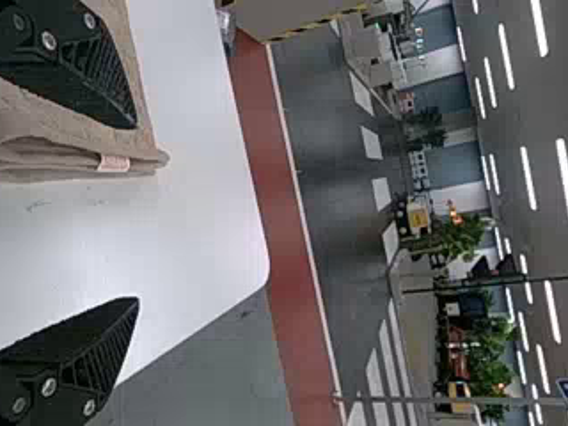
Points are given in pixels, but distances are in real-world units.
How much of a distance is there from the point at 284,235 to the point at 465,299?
10.939 m

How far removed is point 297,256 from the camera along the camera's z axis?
9.728ft

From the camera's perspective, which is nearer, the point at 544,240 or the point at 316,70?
the point at 316,70

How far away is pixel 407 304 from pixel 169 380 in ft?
20.809

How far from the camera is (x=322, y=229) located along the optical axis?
359.3cm

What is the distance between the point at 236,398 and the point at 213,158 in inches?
69.83

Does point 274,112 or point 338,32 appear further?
point 338,32

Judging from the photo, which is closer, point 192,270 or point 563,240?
point 192,270

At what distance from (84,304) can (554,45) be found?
20.645 feet

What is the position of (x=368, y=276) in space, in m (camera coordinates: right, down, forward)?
(1.091, 0.816, 4.996)

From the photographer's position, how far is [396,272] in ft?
21.455

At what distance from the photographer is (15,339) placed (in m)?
0.226

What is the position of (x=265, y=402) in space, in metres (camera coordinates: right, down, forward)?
(-0.105, 1.059, 2.154)

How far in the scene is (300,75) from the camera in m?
3.882

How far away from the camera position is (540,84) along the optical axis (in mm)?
5799

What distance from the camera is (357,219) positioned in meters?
5.041

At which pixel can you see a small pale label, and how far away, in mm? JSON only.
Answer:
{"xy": [114, 164], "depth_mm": 276}

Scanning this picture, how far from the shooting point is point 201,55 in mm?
481
